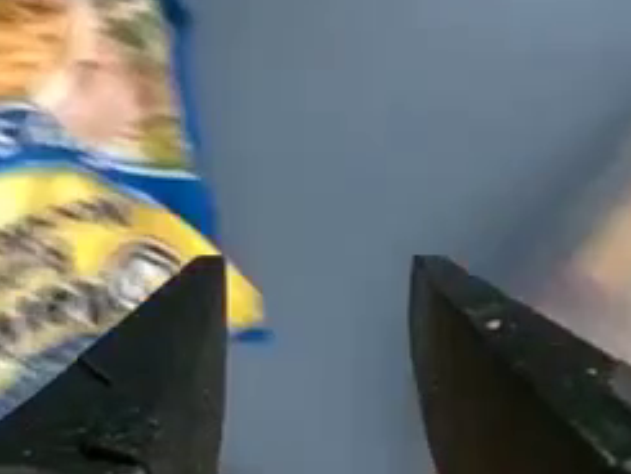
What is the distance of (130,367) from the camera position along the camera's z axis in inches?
2.94

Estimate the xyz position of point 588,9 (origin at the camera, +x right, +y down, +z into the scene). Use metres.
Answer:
(0.087, -0.073, 0.271)

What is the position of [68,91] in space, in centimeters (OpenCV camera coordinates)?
(-6.0, -3.5, 20.0)

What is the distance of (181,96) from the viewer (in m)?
0.217

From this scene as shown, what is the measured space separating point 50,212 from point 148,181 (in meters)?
0.025

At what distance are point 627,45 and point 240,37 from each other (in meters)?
0.127

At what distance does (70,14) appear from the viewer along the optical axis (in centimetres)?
19.9

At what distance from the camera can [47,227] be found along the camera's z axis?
20.4 centimetres

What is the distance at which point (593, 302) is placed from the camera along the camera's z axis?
245 millimetres

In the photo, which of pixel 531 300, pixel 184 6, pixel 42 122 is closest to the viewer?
pixel 42 122

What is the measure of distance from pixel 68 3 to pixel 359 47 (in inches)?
3.57

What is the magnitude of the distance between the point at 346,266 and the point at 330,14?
77 mm

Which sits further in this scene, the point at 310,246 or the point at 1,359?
the point at 310,246

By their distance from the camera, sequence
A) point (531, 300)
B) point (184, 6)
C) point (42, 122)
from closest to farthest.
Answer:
point (42, 122) → point (184, 6) → point (531, 300)

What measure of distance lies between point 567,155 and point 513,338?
0.206 m

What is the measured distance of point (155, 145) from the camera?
21.2cm

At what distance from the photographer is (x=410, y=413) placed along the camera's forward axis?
0.278 meters

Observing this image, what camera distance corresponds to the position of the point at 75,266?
0.684 ft

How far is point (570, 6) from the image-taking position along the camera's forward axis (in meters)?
0.269

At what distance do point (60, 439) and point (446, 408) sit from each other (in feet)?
0.152

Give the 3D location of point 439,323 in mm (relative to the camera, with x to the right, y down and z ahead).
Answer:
(13, 9, 96)

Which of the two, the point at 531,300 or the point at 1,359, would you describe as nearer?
the point at 1,359

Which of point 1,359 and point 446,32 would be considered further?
point 446,32
